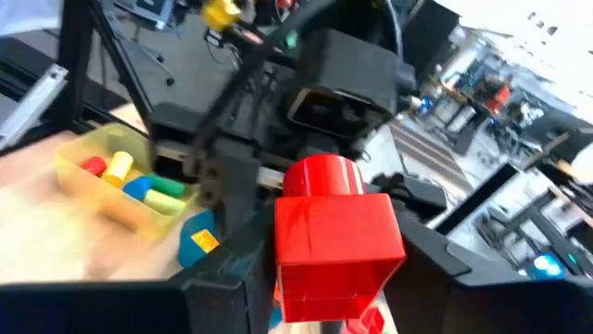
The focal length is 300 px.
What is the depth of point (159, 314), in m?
0.036
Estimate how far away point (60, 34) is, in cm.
44.7
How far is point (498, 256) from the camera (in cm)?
308.5
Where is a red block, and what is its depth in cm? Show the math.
Position in the image: (340, 255)
Opposite edges: (276, 240), (399, 234)
Span in pixels = √((399 − 276)² + (240 − 234)²) = 123 px
Physical span ≈ 3.1 cm
Distance from the camera = focal length × physical span / span in pixels = 300 × 3.1 / 123 = 7.6 cm
